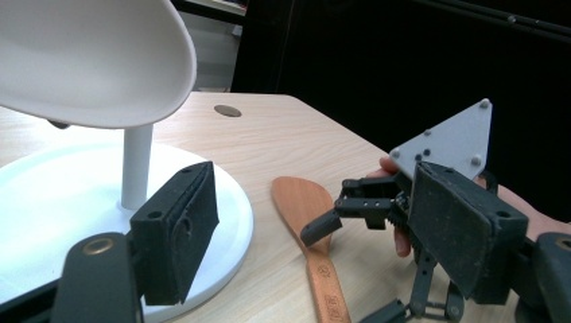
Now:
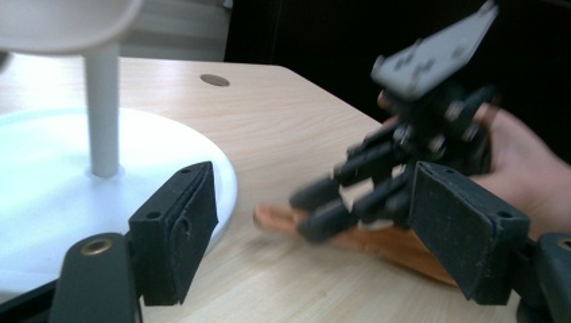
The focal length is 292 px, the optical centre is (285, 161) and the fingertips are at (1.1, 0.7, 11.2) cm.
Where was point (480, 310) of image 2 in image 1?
out of view
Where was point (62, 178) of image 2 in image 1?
[97, 212]
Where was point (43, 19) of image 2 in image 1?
[107, 92]
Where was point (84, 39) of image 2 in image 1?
[142, 111]
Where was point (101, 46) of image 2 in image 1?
[159, 119]
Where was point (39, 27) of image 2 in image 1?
[105, 100]
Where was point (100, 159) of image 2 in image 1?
[130, 192]
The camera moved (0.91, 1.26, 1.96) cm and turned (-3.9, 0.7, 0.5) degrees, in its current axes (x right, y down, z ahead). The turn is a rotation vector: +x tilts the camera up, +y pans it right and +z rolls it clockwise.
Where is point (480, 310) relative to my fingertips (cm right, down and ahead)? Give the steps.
In image 1: out of view, so can't triangulate
Estimated depth ≈ 23.7 cm
Right of the camera ≈ 16.0 cm
Down from the camera ≈ 12.3 cm
From the fingertips = (right, down, depth) − fingertips = (16.0, 12.3, 23.7) − (1.1, 0.7, 11.2) = (14.9, 11.6, 12.5) cm
Would closing now pinch that exact spot? no
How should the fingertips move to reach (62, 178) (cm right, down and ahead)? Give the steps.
In image 1: (97, 212)
Lens distortion: small
Without the rotation = (97, 212) rotated by (3.9, -0.7, -0.5) degrees = (94, 194)
Disparity in x = 94 − 62 = 32 px
Pixels from centre = 94 − 285 = -191 px
Depth = (focal length × move right − pixels from centre × move ahead) ÷ disparity = (292 × 0.91 − (-191) × 1.96) ÷ 32 = (265.72 − (-374.36)) ÷ 32 = 640.08 ÷ 32 = 20.0 cm
Right of the camera = (x − centre x) × depth ÷ focal length = (62 − 285) × 20.0 ÷ 292 = -15.3 cm
Down from the camera = (y − centre y) × depth ÷ focal length = (178 − 161) × 20.0 ÷ 292 = 1.2 cm
From the fingertips = (right, down, depth) − fingertips = (-15.3, 1.2, 20.0) − (1.1, 0.7, 11.2) = (-16.4, 0.5, 8.8) cm
Would closing now pinch that exact spot? no
